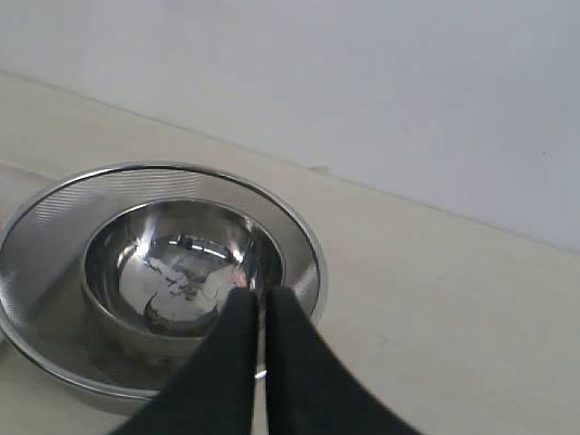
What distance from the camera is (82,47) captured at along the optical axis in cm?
61.4

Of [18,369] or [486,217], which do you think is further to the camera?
[486,217]

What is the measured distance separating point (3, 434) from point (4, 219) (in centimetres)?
19.8

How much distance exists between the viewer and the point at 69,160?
21.80 inches

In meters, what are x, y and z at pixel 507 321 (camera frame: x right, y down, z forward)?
(0.194, 0.092, 0.496)

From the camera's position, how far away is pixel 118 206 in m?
0.44

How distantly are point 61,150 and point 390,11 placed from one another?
0.37 m

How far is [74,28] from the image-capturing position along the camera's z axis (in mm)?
603

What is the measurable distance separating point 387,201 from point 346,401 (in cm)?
55.3

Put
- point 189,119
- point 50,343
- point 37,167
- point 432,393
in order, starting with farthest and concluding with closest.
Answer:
1. point 189,119
2. point 37,167
3. point 432,393
4. point 50,343

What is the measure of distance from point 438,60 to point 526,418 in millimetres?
316

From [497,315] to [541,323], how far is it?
0.04m

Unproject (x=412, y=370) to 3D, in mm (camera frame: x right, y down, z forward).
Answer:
(95, 119, 434)

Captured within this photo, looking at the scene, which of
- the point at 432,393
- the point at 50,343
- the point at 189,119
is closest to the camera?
the point at 50,343

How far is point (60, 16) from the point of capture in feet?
1.97

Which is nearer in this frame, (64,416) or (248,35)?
(64,416)

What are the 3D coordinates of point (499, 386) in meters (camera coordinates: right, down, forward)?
(0.162, 0.131, 0.436)

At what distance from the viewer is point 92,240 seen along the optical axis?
0.38m

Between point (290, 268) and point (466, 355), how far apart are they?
16.9 centimetres

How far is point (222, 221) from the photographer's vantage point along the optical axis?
0.44 metres

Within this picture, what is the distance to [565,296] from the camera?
0.54 meters

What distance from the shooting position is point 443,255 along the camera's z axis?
557 millimetres

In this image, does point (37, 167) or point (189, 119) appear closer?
point (37, 167)
